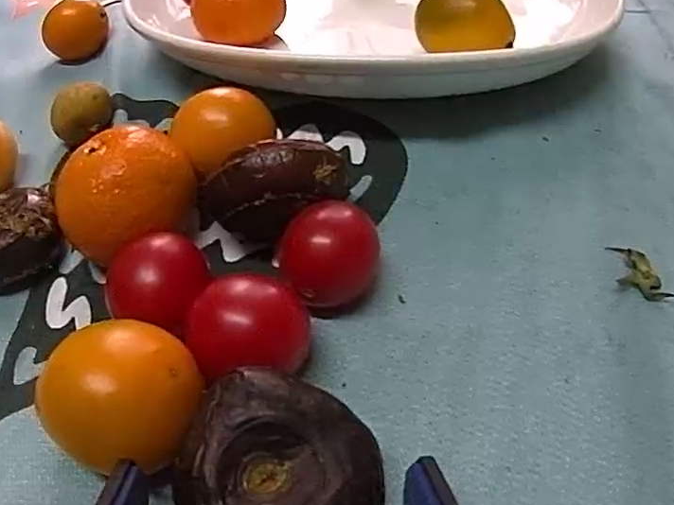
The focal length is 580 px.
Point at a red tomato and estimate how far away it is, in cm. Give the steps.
Location: (247, 319)
Endpoints: (185, 330), (309, 319)
Size in the image = √((309 − 185)² + (330 − 319)²) = 124 px
True size ≈ 3.0 cm
Depth = focal length × true size ÷ size in the image = 580 × 3.0 ÷ 124 = 14.0 cm
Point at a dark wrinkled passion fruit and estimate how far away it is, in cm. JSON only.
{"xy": [5, 237], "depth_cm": 17.5}
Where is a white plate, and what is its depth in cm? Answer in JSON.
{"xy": [342, 42], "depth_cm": 24.9}
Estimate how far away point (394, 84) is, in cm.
18.8
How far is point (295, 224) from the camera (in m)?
0.155
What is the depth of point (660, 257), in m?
0.155
